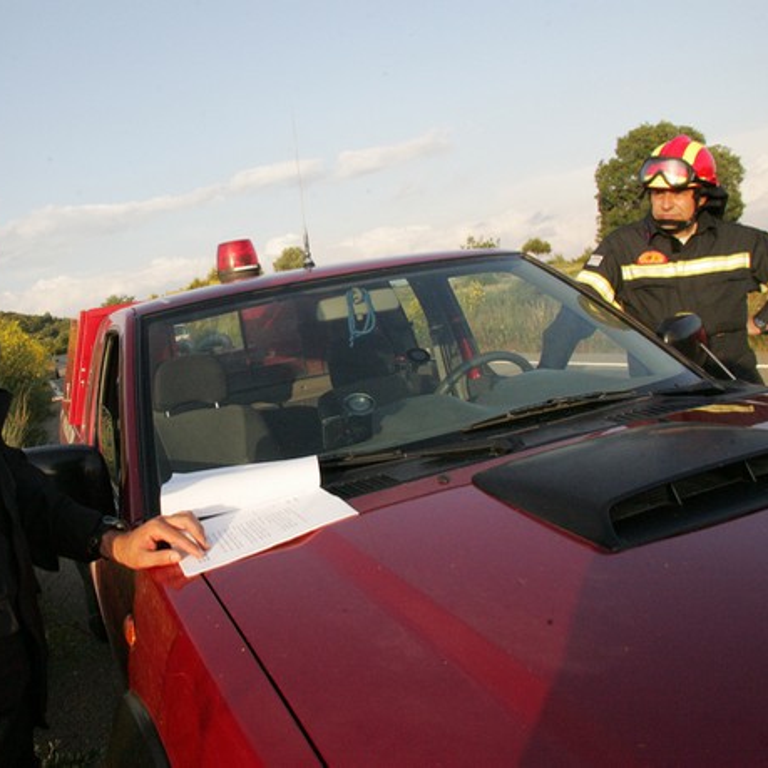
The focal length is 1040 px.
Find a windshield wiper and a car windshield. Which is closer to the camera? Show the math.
Windshield wiper: pixel (556, 407), depth ≈ 189.5 cm
Car windshield: pixel (384, 360), depth ≈ 219.2 cm
Depths: 189.5 < 219.2
Closer to the camera: windshield wiper
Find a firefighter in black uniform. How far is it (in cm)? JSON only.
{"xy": [701, 260], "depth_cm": 334.1}
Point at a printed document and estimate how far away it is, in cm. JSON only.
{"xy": [251, 507], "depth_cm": 171.1}
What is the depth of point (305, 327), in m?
2.23
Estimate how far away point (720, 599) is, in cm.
120.4
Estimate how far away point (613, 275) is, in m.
3.52
